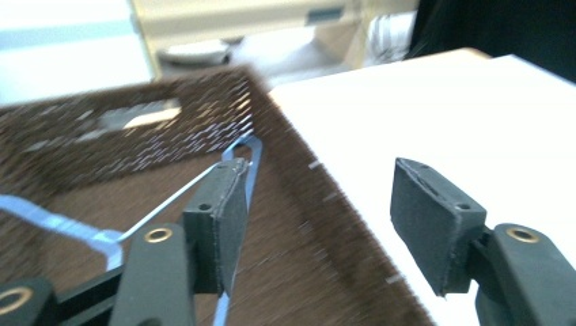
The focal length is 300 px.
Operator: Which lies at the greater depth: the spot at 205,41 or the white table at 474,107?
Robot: the spot at 205,41
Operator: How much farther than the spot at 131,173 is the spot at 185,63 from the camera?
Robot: ~1.491 m
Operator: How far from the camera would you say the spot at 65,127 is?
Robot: ~0.308 m
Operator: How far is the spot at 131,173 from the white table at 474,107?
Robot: ~0.555 m
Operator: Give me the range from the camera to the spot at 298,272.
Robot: ~0.284 m
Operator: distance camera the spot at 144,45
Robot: ~1.255 m
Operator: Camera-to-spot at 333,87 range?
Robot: ~0.572 m
